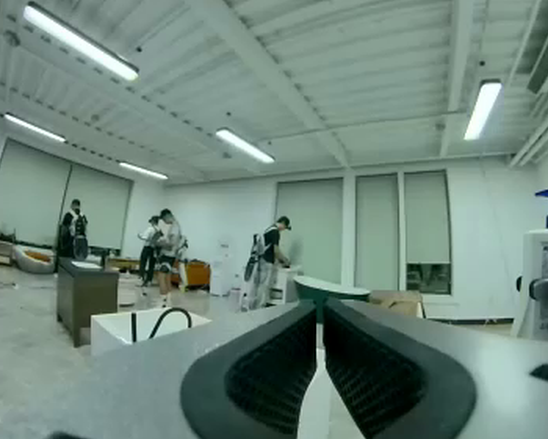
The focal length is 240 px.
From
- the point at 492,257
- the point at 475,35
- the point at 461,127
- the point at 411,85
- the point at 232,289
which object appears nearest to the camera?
the point at 475,35

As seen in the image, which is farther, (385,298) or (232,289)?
(232,289)

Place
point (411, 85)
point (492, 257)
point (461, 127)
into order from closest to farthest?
point (411, 85)
point (461, 127)
point (492, 257)

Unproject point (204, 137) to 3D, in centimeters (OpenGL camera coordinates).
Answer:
(-117.1, 131.9, -371.2)

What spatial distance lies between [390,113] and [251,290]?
350.2cm

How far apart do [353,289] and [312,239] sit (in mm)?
1284

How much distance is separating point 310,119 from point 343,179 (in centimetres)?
185.9

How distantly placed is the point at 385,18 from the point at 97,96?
3697 mm

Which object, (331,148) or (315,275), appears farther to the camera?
(315,275)

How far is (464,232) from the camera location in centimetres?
312.1

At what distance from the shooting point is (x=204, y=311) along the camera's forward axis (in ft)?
12.754

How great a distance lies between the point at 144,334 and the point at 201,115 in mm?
2775

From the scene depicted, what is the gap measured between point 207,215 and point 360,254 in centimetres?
374.2

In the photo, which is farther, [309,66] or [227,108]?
[227,108]

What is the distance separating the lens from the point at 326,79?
7.020 ft

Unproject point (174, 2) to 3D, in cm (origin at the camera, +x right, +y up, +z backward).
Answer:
(-85.3, 164.0, -135.4)

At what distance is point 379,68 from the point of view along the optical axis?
183.5 centimetres

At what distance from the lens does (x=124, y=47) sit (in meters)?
1.847

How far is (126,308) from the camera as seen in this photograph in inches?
136.74

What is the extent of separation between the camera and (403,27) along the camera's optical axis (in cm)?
130.9

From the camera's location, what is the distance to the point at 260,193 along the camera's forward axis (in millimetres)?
5168

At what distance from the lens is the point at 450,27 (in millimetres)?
1161

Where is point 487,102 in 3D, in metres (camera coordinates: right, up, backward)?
(1.975, 1.040, -1.491)
